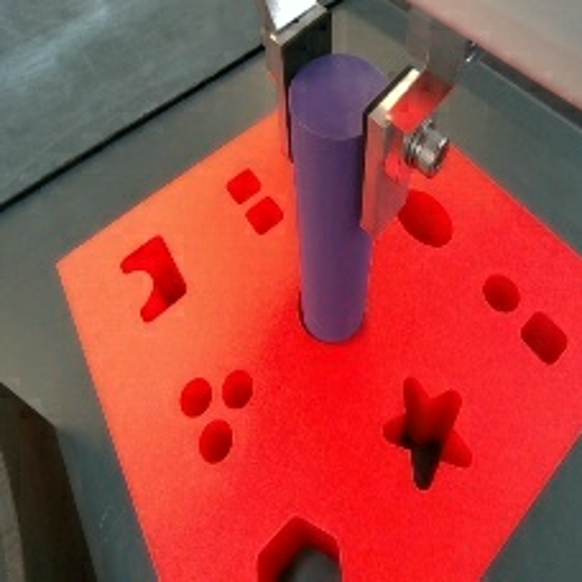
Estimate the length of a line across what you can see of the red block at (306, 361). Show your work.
Actual span ~ 23.1 cm
Endpoints: (134, 213), (509, 536)
Span in the image = sqrt((509 - 134)**2 + (536 - 213)**2) = 495 px
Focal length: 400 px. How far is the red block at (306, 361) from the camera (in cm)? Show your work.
Distance from the camera = focal length * actual span / span in the image = 400 * 23.1 / 495 = 18.7 cm
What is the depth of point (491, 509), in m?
0.157
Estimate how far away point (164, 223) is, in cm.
23.9
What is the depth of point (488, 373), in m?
0.184
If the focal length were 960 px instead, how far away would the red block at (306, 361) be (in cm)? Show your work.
Distance from the camera = focal length * actual span / span in the image = 960 * 23.1 / 495 = 44.8 cm
